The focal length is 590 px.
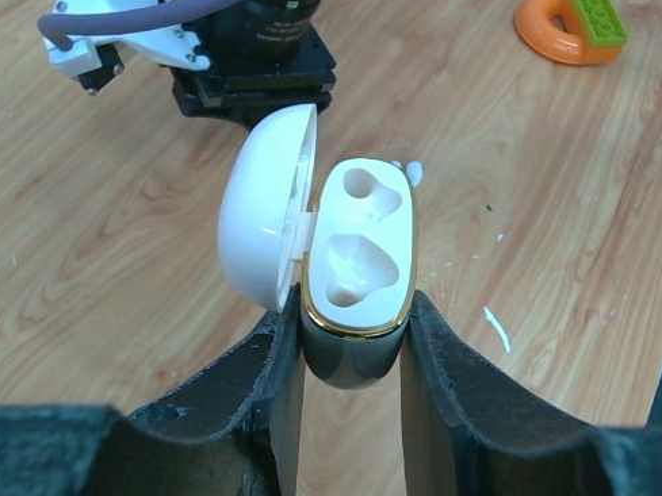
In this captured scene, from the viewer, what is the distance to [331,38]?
50.7 cm

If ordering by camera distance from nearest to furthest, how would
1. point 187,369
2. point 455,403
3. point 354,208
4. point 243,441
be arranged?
point 243,441 → point 455,403 → point 354,208 → point 187,369

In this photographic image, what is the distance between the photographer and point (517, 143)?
0.47m

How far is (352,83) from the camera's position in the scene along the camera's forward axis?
0.49 metres

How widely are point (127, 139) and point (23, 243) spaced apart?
0.344 feet

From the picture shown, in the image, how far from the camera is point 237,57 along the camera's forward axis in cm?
33.4

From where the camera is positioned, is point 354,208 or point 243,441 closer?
point 243,441

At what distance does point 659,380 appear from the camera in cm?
38.9

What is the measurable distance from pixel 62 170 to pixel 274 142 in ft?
1.20

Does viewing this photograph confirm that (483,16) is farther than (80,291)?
Yes

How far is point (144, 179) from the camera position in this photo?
43.1 centimetres

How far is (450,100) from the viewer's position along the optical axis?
1.584 feet

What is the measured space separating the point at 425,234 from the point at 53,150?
0.28 metres

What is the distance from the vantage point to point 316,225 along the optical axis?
0.404 ft

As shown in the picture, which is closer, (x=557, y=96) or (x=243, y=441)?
(x=243, y=441)

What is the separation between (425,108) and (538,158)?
10.0 cm

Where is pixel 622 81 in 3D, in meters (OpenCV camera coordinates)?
(0.262, -0.150, 0.507)

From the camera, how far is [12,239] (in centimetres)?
40.3

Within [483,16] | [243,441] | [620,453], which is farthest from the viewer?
[483,16]

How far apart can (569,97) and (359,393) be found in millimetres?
317

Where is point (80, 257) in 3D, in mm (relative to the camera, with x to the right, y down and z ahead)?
(-167, 6, 401)

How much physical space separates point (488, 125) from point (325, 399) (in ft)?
0.85

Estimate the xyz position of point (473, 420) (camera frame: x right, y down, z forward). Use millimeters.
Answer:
(18, 22, 73)
